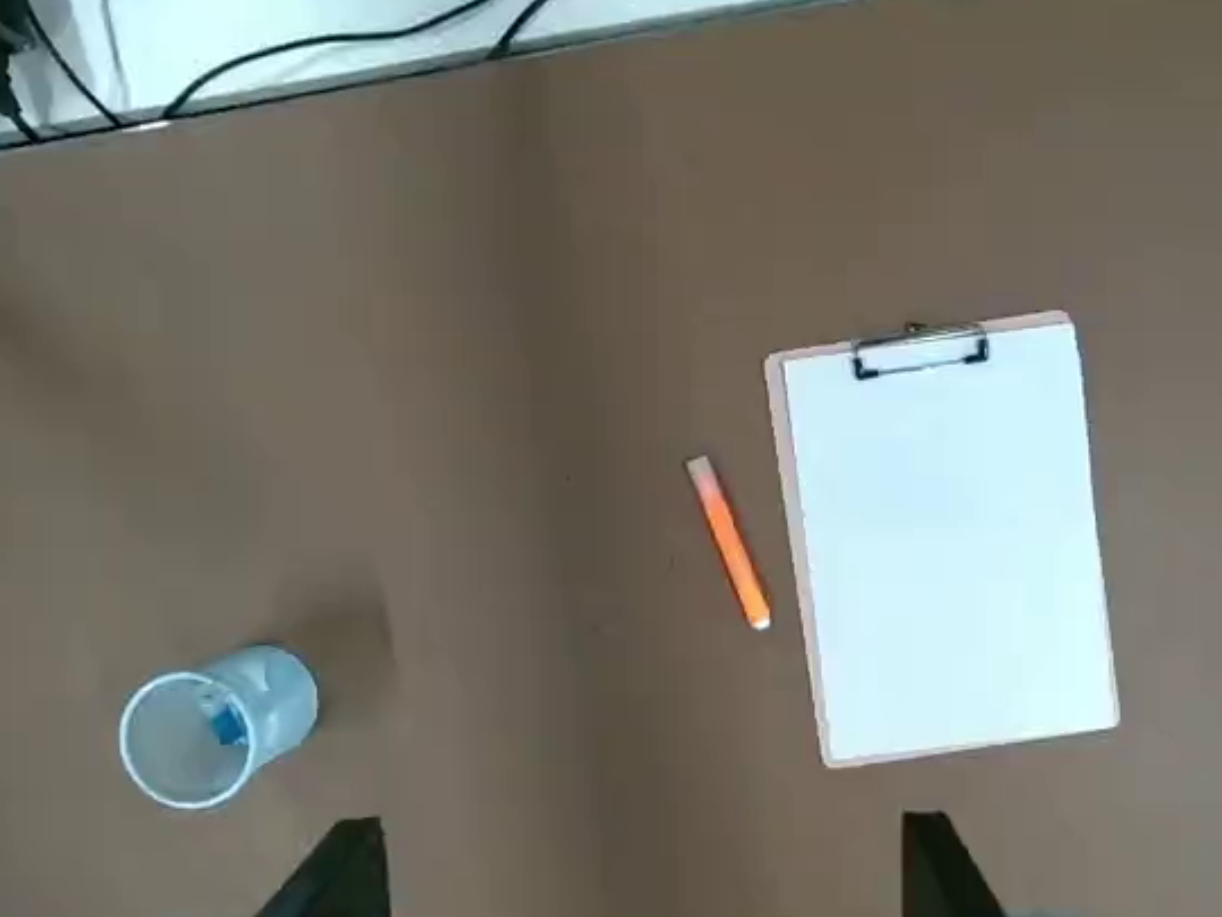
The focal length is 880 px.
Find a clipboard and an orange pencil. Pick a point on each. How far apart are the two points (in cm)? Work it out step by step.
Clipboard: pixel (931, 440), depth ≈ 63.3 cm
Orange pencil: pixel (709, 492), depth ≈ 63.6 cm
Gap in the image plane ≈ 16.4 cm
Depth gap = 63.6 - 63.3 = 0.3 cm
Total distance = √(gap in the image plane² + depth gap²) = √(16.4² + 0.3²) = 16.4 cm
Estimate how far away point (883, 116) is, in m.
0.62
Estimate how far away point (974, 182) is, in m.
0.62
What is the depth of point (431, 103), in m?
0.63
